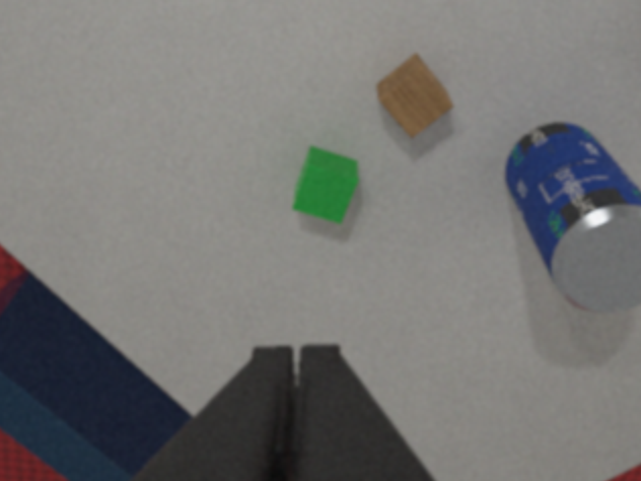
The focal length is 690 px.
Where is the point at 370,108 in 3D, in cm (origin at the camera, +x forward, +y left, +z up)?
(43.5, -3.2, 8.4)

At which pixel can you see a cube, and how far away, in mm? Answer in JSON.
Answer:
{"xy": [325, 185], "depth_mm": 428}

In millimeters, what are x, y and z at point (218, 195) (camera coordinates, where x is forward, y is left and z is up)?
(470, 68, 31)

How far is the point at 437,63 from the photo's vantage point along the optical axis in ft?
1.37

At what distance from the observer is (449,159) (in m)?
0.45

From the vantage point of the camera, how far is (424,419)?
571 millimetres

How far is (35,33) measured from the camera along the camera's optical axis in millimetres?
417

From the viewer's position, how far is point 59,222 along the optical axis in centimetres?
48.4

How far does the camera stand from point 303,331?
52.8cm

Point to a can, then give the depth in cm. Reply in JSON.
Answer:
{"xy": [589, 220], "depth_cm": 33.7}

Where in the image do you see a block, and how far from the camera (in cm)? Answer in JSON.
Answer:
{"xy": [412, 96], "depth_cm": 39.7}

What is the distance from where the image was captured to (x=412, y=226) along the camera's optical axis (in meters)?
0.48

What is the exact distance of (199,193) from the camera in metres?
0.47
